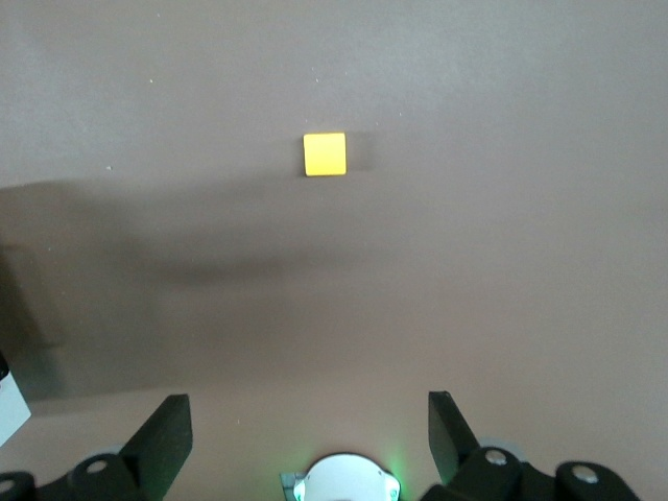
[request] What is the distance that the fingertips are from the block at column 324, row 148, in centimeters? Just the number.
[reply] 36.8
